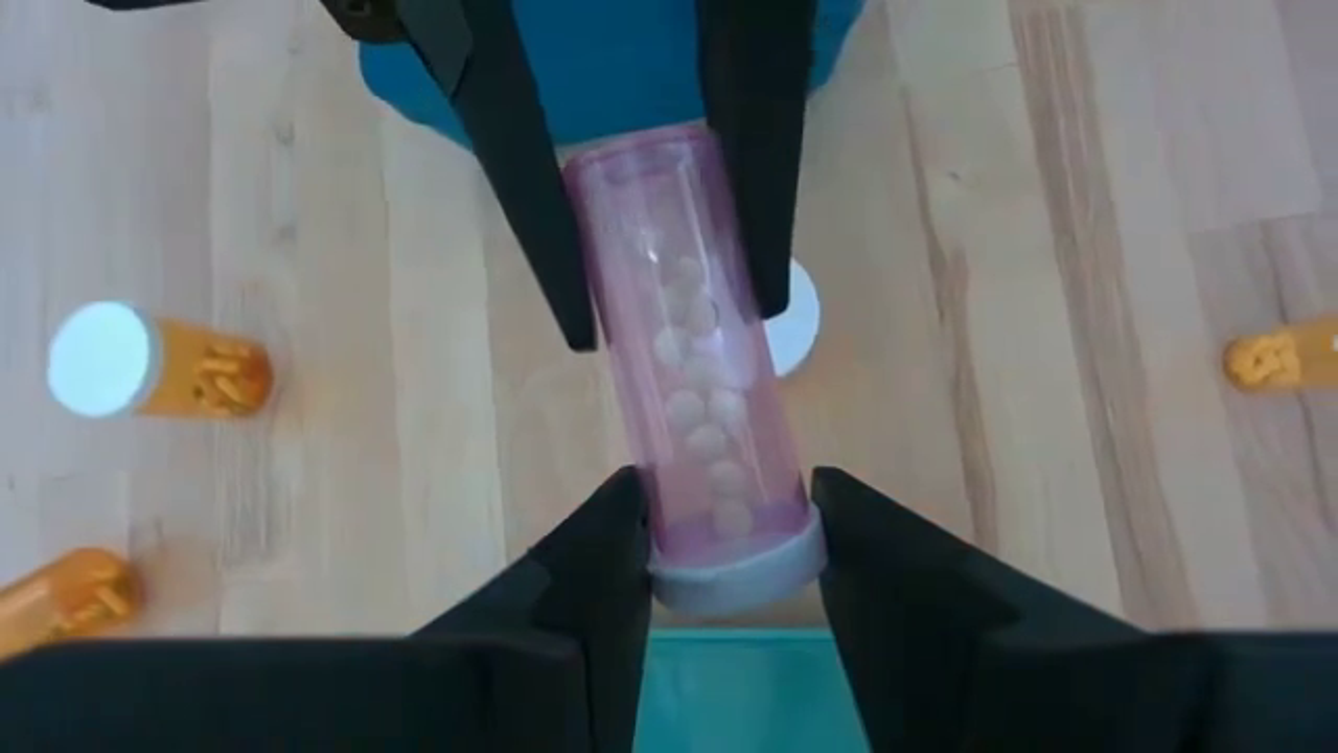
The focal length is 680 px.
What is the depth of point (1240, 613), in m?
0.23
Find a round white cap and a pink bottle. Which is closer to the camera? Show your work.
Round white cap: pixel (797, 333), depth ≈ 20.8 cm
Pink bottle: pixel (736, 523), depth ≈ 9.0 cm
Comparison: 9.0 < 20.8
Answer: pink bottle
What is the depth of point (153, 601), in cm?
30.8
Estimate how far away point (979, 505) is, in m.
0.25
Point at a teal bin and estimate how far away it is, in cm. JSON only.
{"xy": [745, 691], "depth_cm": 25.9}
